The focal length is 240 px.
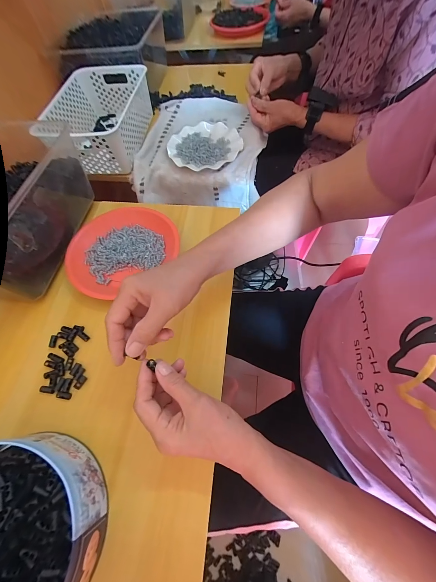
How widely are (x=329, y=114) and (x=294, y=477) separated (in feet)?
2.350

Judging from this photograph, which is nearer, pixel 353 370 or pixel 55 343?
pixel 353 370

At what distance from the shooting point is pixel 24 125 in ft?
2.104

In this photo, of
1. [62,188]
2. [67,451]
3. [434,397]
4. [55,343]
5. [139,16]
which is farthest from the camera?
[139,16]

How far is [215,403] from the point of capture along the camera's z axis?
0.798 ft

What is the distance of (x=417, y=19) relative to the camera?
394 mm

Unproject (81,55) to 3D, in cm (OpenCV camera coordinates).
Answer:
(-38.0, -65.5, 67.2)

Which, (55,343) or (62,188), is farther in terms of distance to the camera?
(62,188)

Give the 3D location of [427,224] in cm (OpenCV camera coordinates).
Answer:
(15.4, -4.9, 17.7)

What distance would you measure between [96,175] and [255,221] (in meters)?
0.511

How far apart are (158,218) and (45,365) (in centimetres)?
30.3

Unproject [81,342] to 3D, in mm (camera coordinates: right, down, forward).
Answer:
(-210, 79, 371)

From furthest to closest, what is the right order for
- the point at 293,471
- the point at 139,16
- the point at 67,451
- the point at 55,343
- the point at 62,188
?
the point at 139,16, the point at 62,188, the point at 55,343, the point at 67,451, the point at 293,471

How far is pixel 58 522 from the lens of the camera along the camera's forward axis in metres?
0.256

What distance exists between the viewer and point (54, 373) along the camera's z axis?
34.9 cm

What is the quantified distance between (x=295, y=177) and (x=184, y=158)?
35.6cm

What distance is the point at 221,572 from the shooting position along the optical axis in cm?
61.0

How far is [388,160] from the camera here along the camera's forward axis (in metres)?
0.233

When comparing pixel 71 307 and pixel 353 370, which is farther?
pixel 71 307

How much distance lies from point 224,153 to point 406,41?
1.217 ft

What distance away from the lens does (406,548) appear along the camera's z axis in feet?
0.678

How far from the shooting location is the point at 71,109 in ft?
2.113

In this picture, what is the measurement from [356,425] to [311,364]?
0.122m
